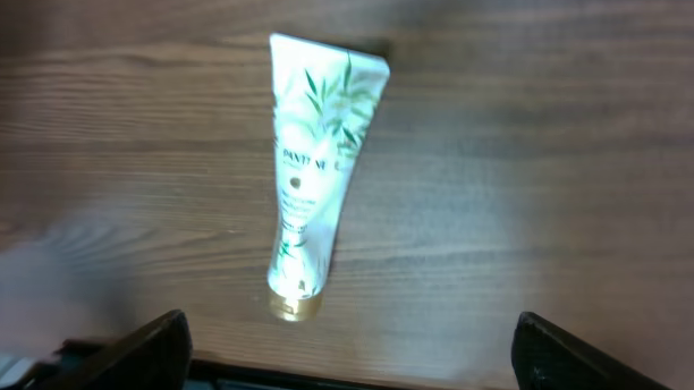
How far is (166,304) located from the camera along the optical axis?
0.416m

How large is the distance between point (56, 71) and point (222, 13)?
0.157m

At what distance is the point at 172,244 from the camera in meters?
0.360

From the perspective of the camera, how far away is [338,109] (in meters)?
0.217

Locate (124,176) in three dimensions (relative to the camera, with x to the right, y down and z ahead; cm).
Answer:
(-19.9, -1.7, 32.8)

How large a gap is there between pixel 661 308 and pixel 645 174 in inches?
4.88

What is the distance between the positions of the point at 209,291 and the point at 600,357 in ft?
1.245

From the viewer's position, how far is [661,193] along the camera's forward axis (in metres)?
0.234

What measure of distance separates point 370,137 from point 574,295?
20.7cm

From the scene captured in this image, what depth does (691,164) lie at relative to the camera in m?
0.222

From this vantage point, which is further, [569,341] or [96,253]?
[96,253]

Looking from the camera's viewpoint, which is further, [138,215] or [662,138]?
[138,215]

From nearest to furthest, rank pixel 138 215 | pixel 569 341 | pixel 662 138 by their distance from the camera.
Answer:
1. pixel 569 341
2. pixel 662 138
3. pixel 138 215

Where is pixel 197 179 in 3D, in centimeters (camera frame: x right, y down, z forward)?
(-12.6, -1.3, 31.1)

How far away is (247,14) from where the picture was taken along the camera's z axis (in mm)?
233

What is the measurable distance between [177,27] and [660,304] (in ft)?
1.333

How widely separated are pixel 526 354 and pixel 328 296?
27.6 centimetres

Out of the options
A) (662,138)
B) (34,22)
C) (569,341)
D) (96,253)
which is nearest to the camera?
(569,341)

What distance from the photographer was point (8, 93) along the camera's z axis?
12.08 inches

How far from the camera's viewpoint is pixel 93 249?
1.287 feet

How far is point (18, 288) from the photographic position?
0.467 m

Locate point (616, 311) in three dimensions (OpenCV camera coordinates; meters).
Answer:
(0.215, 0.093, 0.289)

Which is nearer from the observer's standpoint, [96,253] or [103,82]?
[103,82]
